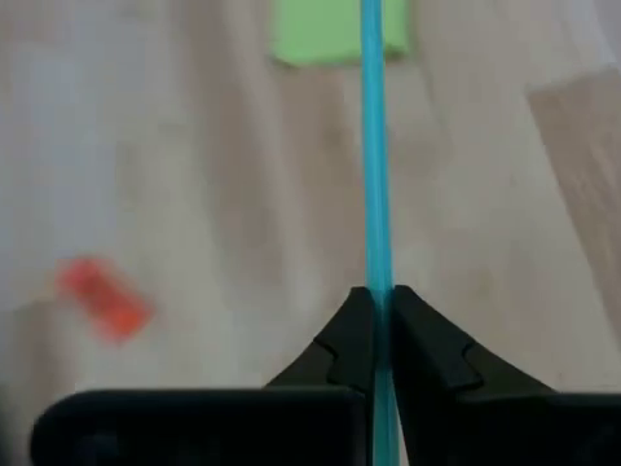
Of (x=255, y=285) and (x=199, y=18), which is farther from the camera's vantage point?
(x=199, y=18)

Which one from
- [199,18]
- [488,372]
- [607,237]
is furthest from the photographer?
[199,18]

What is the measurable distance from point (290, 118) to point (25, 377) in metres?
0.195

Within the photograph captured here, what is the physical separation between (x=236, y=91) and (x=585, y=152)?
0.598 ft

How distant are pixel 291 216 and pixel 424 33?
0.120 m

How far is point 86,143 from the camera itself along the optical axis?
0.816 ft

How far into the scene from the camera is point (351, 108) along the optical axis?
0.219 m

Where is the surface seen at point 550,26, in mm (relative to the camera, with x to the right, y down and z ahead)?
(123, -106, 203)

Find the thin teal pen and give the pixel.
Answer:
[370,155]

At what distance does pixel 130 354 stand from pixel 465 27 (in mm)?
242

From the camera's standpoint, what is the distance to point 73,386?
0.225m

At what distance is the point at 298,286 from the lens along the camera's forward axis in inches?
8.23

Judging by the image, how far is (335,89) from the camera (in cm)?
22.2

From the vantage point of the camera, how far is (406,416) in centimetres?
8.2

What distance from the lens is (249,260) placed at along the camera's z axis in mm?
217

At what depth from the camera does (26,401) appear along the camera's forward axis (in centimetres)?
22.9

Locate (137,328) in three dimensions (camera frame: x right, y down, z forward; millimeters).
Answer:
(-88, 49, 221)
